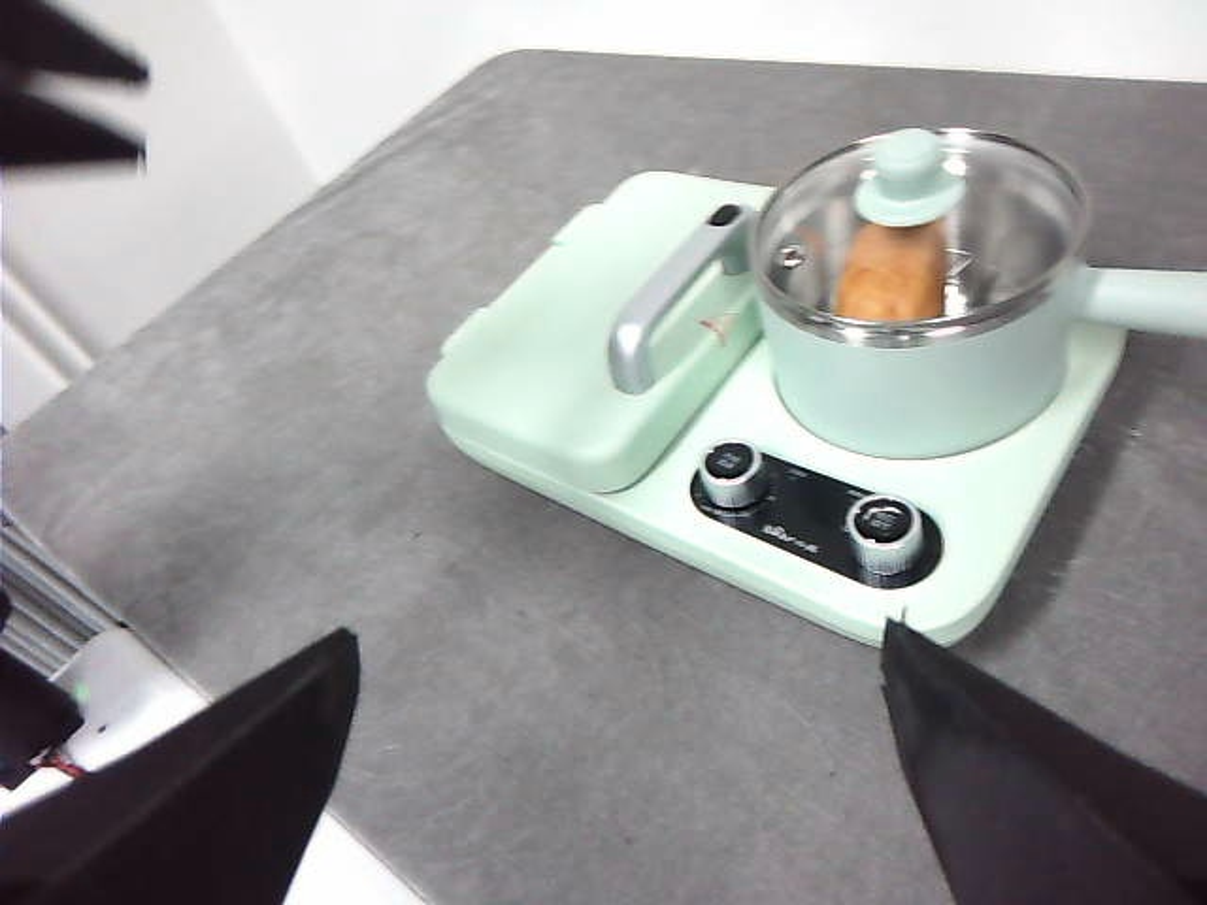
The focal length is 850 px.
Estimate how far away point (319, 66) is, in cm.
139.5
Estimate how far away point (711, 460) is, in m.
0.444
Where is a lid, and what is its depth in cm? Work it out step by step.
Position in the image: (1008, 206)
Endpoints: (896, 133), (942, 339)
Apparent span = sqrt((942 - 896)^2 + (339 - 133)^2) = 211 px
True span: about 9.9 cm
Distance from the camera = focal length * true span / apparent span = 850 * 9.9 / 211 = 39.9 cm
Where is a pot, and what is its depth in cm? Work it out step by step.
Position in the image: (945, 385)
Endpoints: (892, 134), (1033, 415)
Apparent span = sqrt((1033 - 892)^2 + (415 - 134)^2) = 314 px
True span: about 15.5 cm
Distance from the camera = focal length * true span / apparent span = 850 * 15.5 / 314 = 42.0 cm
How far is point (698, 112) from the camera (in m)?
0.855
